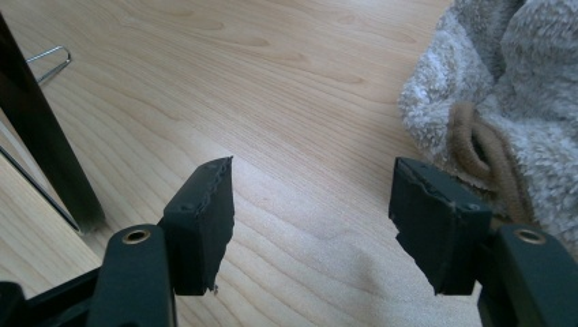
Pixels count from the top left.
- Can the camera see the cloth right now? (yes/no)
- yes
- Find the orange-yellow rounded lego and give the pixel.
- No orange-yellow rounded lego in view, so I can't say.
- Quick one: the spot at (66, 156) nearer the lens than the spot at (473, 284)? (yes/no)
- no
